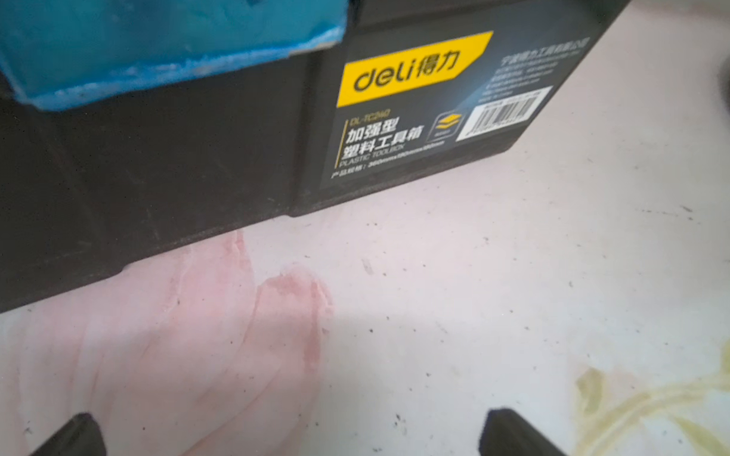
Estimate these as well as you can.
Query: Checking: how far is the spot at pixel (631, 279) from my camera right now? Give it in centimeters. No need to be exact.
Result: 21cm
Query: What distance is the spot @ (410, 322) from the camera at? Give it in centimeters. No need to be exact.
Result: 17cm
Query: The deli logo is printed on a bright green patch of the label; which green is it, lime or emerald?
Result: Yellow
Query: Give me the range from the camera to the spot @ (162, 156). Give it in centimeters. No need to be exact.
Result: 11cm
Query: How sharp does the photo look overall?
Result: Soft and slightly blurry
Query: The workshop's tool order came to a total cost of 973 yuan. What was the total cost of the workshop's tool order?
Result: The tool order cost 973 yuan.
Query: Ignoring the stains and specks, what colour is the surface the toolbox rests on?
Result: White
